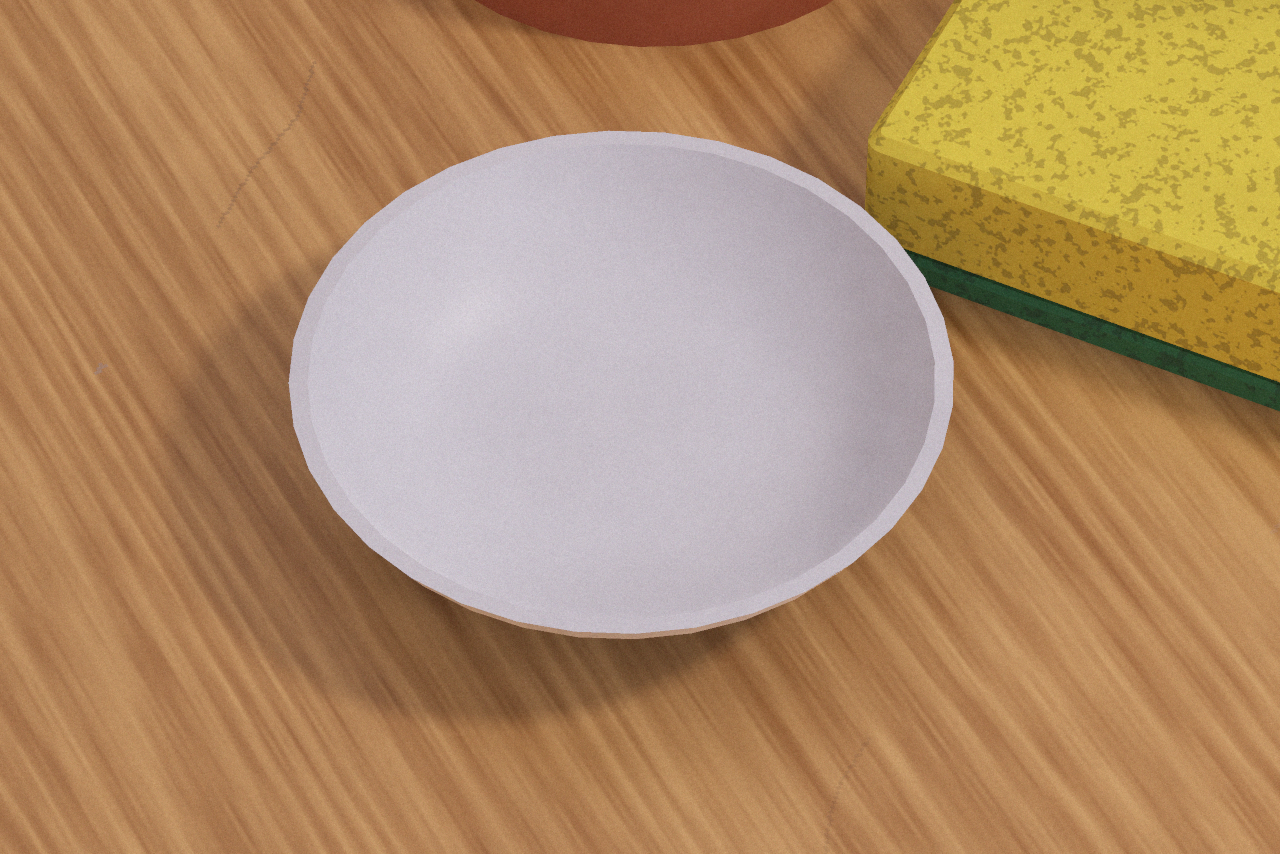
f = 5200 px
What's the range from the camera to point 301,341? A rough figure will do.
Answer: ~84 centimeters
Report the depth value at the bowl seen at 621,383. A rough figure will do.
Answer: ~86 centimeters
please estimate depth for point 771,322
A rough figure will do.
Answer: ~86 centimeters
What's the distance from my viewpoint to point 730,60? A rough figure will do.
Answer: ~91 centimeters
Report the depth value at point 693,266. A rough figure will do.
Answer: ~87 centimeters
Could you tell me how far apart the bowl seen at 621,383 and point 489,195 really are? A rough figure will do.
Answer: ~4 centimeters
the depth at point 489,195? A rough figure will do.
Answer: ~87 centimeters
